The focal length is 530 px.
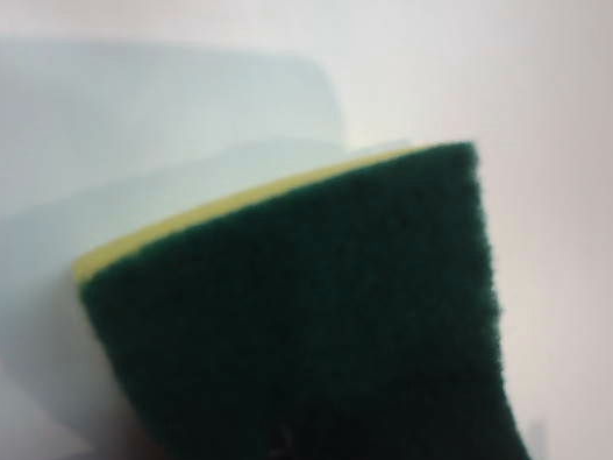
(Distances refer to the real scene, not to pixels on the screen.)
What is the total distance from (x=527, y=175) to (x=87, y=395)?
0.356 feet

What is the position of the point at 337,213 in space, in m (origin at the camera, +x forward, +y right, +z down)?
(0.085, 0.005, -0.003)

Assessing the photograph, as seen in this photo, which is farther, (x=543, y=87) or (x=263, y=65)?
(x=543, y=87)

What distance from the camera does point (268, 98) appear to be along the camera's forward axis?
106mm

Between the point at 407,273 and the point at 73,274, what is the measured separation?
0.06 m

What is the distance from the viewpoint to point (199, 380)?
0.247 ft

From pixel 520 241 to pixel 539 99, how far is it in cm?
3.6

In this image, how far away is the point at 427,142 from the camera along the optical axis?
12.0cm

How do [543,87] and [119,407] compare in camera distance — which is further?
[543,87]

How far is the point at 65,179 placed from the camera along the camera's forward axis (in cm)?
9.2

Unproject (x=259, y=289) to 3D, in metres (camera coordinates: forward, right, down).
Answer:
(0.078, -0.007, 0.009)

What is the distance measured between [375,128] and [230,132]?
0.106 ft

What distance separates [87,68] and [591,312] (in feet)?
0.42

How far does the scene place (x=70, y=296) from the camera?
0.299ft

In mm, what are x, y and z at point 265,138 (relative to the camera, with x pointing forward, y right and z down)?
(106, -8, -18)

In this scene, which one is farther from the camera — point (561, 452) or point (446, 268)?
point (561, 452)

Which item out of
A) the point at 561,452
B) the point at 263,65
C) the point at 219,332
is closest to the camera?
the point at 219,332

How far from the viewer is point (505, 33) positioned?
0.13 m

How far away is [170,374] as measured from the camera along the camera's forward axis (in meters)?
0.07

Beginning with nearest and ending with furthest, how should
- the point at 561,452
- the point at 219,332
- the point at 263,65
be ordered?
1. the point at 219,332
2. the point at 263,65
3. the point at 561,452

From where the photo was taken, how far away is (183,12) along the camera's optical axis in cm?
10.1

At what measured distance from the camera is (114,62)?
0.314ft

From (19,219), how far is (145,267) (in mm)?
28
